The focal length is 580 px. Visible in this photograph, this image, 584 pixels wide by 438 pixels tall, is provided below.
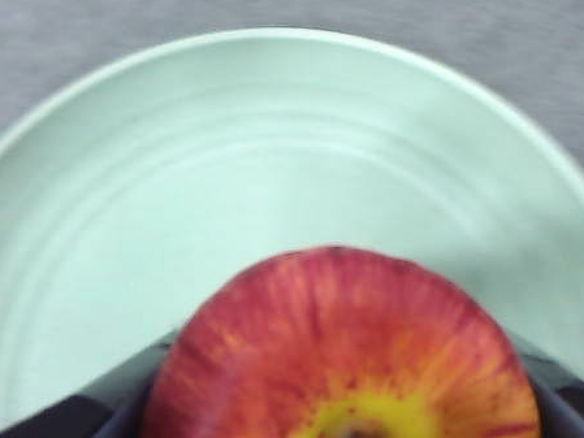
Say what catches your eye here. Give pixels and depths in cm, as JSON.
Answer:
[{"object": "apple", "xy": [337, 400], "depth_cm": 9.4}, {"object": "plate", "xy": [241, 178], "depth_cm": 19.0}]

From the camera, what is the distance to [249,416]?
0.094 metres

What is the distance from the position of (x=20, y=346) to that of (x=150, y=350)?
74 millimetres

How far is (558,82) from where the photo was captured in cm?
18.2

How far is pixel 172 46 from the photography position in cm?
19.0

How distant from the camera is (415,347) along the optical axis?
0.096 meters

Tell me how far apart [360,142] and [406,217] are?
0.028m

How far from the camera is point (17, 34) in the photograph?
219 millimetres

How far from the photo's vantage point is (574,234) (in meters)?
0.155

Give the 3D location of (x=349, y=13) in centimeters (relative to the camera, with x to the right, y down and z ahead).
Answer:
(2.0, -7.1, 20.2)

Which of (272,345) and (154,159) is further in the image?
(154,159)

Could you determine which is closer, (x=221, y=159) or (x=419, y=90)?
(x=419, y=90)

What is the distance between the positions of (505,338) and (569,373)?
0.071 ft

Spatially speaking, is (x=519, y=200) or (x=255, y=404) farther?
(x=519, y=200)

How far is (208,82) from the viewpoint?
0.196m

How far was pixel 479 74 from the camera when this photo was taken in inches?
7.39

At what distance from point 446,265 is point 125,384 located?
9.8 cm

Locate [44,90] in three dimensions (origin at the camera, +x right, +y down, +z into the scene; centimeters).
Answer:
(-8.4, -4.4, 21.1)
